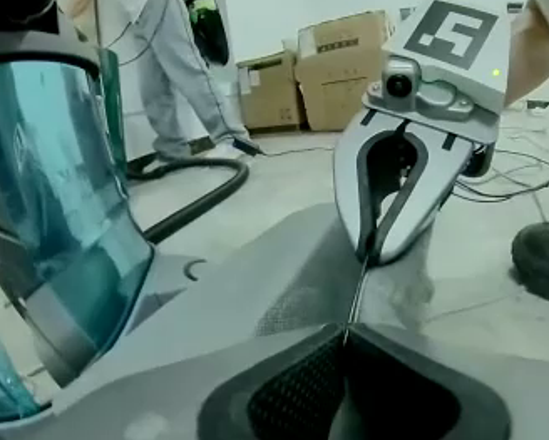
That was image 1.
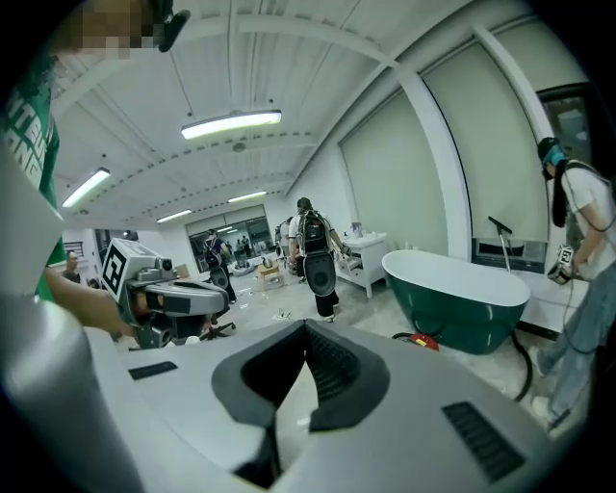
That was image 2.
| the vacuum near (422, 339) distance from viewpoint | 23 inches |
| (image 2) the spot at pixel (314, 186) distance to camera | 136 inches |
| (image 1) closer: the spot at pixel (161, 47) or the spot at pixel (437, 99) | The spot at pixel (437, 99) |
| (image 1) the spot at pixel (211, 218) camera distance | 25 inches |
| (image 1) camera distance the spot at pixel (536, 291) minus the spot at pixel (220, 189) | -20 inches |
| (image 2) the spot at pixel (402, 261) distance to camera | 53 inches |
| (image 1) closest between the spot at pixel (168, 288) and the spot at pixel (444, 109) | The spot at pixel (444, 109) |
